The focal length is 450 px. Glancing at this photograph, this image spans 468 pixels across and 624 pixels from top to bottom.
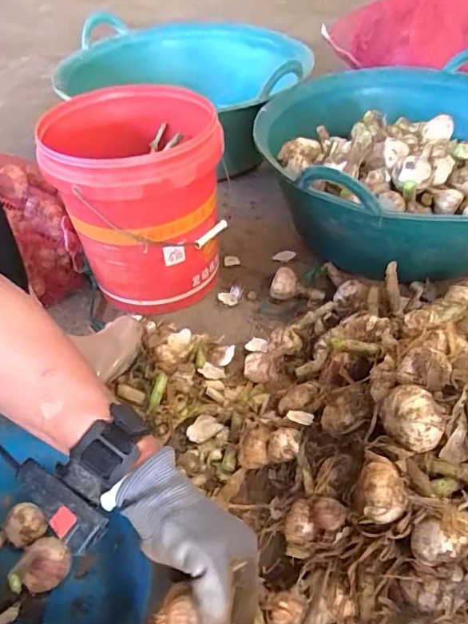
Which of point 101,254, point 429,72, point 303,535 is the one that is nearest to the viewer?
point 303,535

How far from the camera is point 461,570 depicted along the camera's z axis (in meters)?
0.320

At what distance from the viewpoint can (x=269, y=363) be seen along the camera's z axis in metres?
0.634

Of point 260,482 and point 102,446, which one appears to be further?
point 260,482

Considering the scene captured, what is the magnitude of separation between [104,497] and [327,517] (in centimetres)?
24.3

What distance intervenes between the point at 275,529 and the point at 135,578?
16.3cm

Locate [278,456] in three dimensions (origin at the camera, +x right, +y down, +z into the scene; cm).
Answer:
(5.1, 17.1, 49.6)

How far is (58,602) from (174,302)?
483mm

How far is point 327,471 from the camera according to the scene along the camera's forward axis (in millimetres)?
447

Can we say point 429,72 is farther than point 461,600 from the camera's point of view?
Yes

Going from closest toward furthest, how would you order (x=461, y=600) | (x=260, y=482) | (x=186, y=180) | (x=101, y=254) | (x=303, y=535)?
(x=461, y=600)
(x=303, y=535)
(x=260, y=482)
(x=186, y=180)
(x=101, y=254)

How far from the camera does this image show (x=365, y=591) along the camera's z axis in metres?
0.372

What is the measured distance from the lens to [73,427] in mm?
277

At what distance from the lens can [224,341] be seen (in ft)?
2.397

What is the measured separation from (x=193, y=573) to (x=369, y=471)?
19.5 cm

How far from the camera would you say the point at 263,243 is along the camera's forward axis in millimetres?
930

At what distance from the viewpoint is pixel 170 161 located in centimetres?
62.3

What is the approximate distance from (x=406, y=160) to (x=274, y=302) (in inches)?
11.36

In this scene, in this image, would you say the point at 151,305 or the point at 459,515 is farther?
the point at 151,305

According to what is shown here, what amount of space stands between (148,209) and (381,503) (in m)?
0.471

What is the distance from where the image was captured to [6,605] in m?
0.421

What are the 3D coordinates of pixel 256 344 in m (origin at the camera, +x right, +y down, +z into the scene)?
(0.036, 0.060, 0.712)

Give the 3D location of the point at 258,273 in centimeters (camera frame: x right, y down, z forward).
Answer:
(4.5, -5.8, 86.8)
